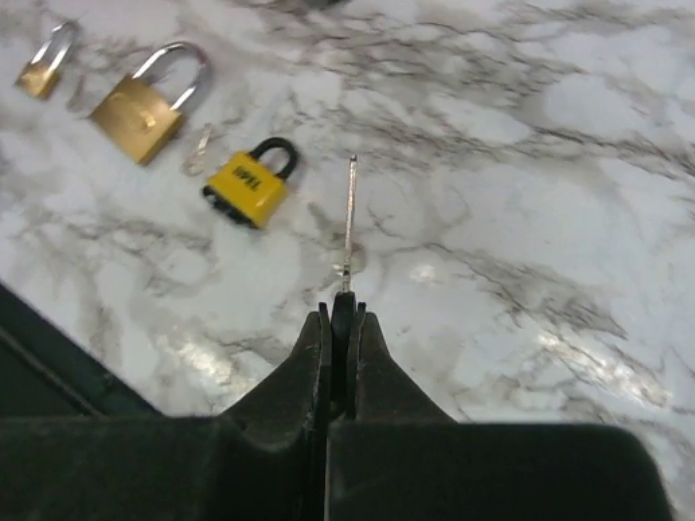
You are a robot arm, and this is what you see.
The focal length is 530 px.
camera-to-surface at (488,148) distance (cm):
35.8
sensor-to-surface at (23,318) distance (cm):
41.8
the surface at (180,181) depth from viewpoint (cm):
40.8
closest between the surface at (366,190) and the surface at (49,89):
surface at (366,190)
3D distance between the surface at (180,181) and the surface at (74,195) (cm):
9.4
depth reading for the surface at (671,192) (cm):
32.4
the surface at (74,195) depth (cm):
42.9
